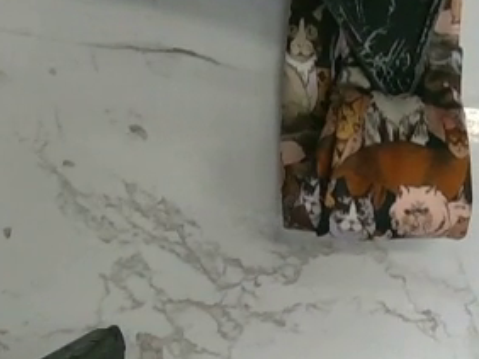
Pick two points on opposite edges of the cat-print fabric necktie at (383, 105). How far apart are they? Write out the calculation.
Real size: about 6.3 cm
Edge pixels: (282, 105), (461, 105)
Size in pixels = 461 - 282 = 179 px
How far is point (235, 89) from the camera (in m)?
0.246
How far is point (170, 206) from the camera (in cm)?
24.5
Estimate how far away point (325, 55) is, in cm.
23.6
